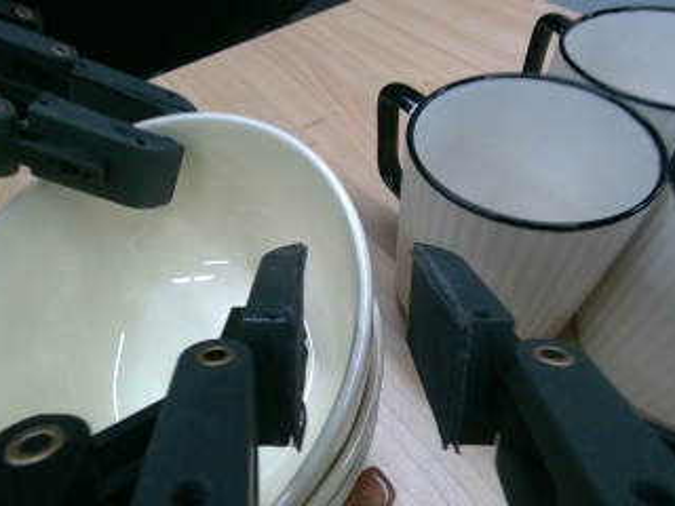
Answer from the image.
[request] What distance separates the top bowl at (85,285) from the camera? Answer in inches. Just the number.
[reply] 5.9
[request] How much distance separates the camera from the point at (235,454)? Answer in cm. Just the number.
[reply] 4.7
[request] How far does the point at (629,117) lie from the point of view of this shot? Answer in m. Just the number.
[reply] 0.172
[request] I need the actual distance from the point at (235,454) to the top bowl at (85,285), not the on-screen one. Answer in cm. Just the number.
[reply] 12.6
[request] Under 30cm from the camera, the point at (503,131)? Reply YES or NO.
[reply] YES
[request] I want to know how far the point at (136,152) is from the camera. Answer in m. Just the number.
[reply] 0.103
